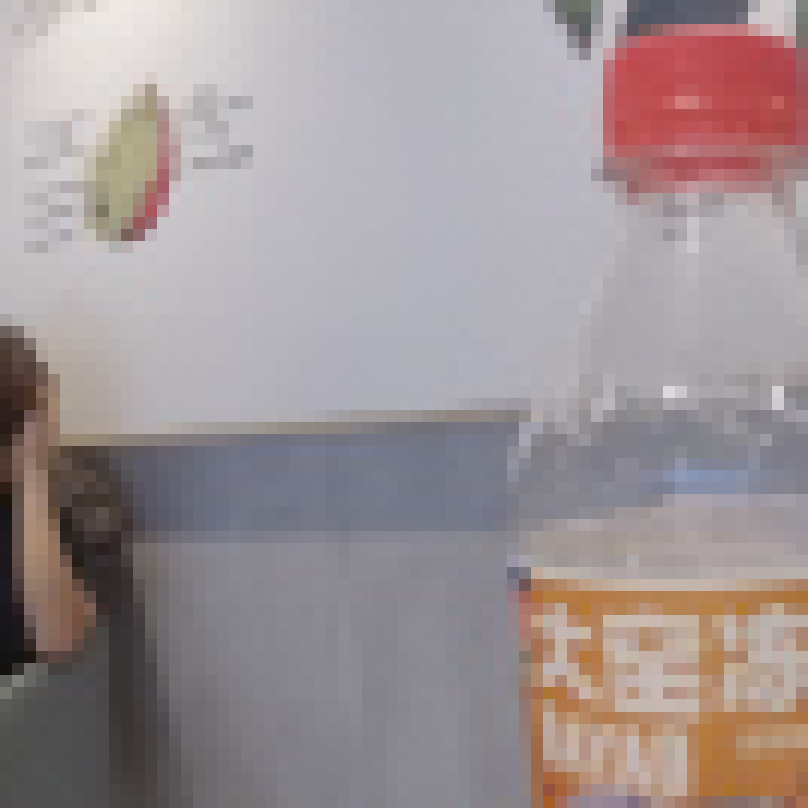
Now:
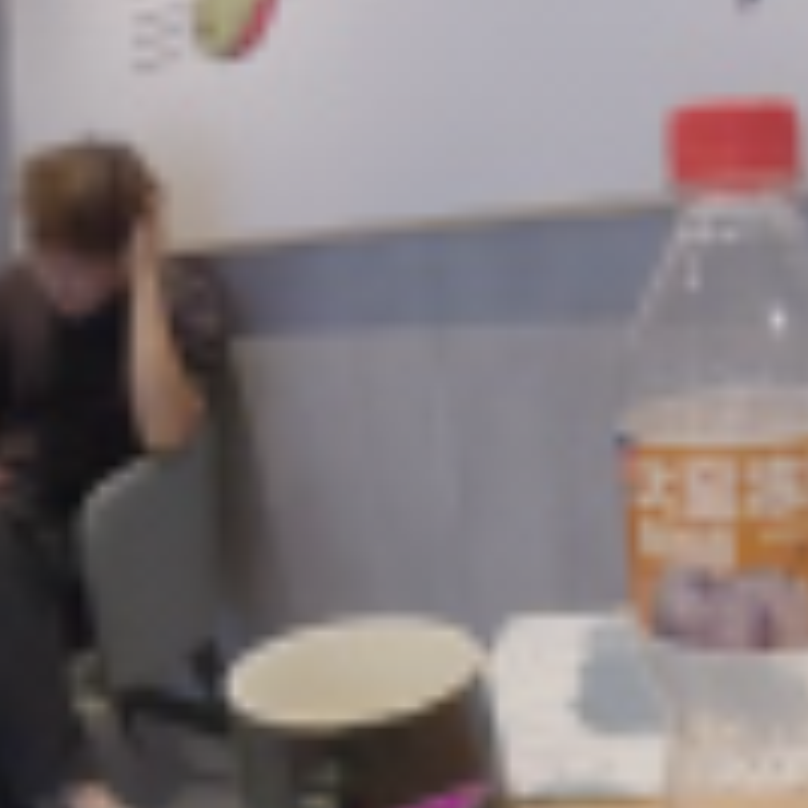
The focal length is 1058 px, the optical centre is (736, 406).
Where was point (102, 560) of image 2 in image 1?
out of view
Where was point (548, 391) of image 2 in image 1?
[456, 605]
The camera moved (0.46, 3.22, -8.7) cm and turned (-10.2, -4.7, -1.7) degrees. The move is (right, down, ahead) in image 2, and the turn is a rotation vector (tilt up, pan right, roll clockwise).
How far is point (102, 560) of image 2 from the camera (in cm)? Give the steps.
Same point in image 1: out of view, so can't triangulate
Depth ≈ 138.3 cm
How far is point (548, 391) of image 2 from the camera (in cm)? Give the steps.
Same point in image 1: (456, 605)
Lens distortion: too large to triangulate
Depth ≈ 158.3 cm
